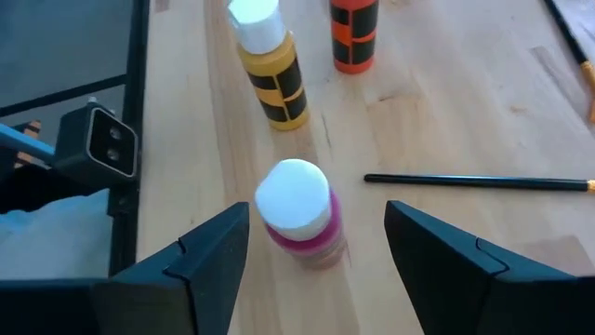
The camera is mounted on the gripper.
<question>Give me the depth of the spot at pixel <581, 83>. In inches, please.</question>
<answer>8.2 inches</answer>
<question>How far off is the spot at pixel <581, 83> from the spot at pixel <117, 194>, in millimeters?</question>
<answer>342 millimeters</answer>
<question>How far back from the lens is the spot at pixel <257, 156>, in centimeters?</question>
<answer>22.5 centimeters</answer>
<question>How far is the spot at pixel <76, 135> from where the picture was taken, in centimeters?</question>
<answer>19.1 centimeters</answer>
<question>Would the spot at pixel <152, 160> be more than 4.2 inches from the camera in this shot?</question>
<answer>Yes</answer>
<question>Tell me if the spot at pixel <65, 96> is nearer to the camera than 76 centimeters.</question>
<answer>No</answer>
